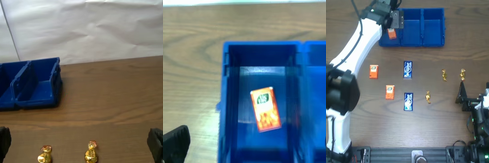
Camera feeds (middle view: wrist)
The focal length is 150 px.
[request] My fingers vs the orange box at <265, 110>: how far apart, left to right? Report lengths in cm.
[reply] right by 0.9 cm
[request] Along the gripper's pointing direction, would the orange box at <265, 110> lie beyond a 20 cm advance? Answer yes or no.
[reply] no
